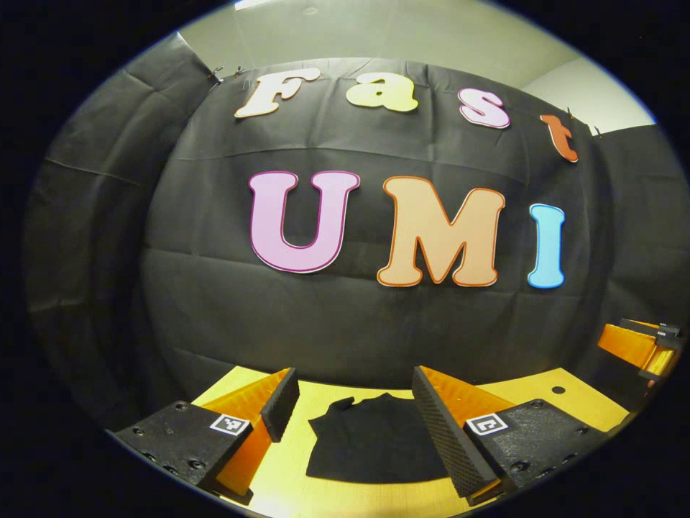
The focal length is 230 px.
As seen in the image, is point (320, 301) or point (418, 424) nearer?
point (418, 424)

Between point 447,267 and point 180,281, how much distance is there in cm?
76.6

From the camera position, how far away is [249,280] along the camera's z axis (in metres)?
0.564

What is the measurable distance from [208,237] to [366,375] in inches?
24.95

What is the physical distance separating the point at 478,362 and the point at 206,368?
85.5cm

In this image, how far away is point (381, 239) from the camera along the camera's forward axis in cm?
53.7

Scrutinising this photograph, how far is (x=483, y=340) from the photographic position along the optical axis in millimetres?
515

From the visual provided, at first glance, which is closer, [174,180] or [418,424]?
[418,424]

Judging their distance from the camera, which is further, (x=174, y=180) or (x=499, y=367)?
(x=174, y=180)

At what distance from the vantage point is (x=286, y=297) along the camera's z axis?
556 millimetres

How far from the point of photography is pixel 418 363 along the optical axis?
537 millimetres

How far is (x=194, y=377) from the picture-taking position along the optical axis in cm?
57.1

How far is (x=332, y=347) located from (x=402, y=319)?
0.202 metres

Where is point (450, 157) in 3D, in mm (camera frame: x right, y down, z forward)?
(284, -318, 520)

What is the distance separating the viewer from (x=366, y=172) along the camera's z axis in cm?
53.8

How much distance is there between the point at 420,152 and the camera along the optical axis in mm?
534

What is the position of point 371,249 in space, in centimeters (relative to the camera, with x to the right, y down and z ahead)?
(6.2, -2.6, 53.8)
